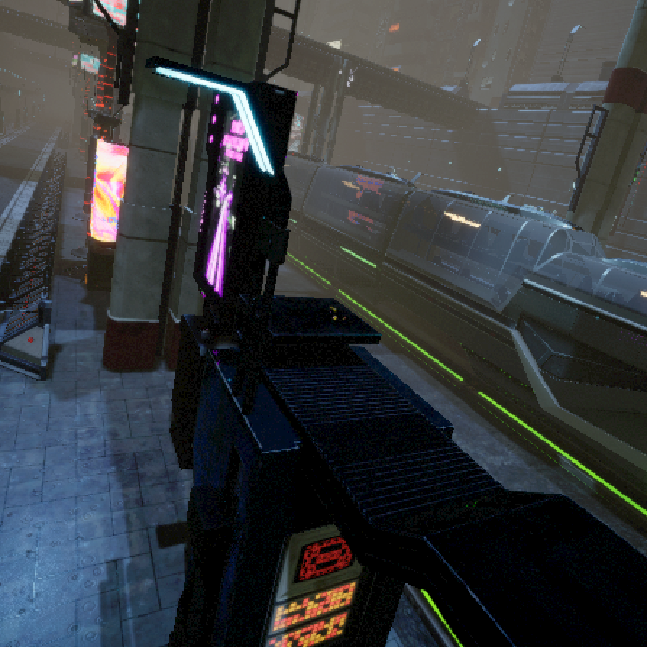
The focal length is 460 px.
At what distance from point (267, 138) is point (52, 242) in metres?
13.4

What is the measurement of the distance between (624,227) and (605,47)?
2283 centimetres

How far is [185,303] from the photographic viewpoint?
33.9ft

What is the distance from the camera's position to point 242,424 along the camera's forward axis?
352 centimetres

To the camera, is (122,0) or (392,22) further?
(392,22)

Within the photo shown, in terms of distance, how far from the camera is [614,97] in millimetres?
14011

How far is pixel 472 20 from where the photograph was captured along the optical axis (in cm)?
5290

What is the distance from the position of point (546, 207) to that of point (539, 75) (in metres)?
21.8

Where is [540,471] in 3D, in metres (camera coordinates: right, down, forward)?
(5.65, 3.76, 12.06)

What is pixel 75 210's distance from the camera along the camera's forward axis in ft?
78.4

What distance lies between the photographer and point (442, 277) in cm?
1511

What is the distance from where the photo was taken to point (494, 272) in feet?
110

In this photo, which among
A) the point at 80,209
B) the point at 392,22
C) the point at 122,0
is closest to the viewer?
the point at 122,0

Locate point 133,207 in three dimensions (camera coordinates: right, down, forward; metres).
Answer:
(-3.67, -2.29, 9.08)

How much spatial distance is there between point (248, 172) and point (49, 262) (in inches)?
374

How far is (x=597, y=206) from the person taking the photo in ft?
50.1

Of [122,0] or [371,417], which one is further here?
[122,0]

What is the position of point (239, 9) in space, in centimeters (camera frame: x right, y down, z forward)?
(-158, -598, 839)

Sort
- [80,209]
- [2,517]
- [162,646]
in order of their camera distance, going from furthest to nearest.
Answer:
[80,209] → [2,517] → [162,646]

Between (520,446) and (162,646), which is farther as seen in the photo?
(520,446)

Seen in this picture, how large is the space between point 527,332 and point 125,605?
10.8 meters

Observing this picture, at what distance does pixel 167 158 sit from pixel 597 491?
12.7 m

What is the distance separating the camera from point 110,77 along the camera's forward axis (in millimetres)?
15458
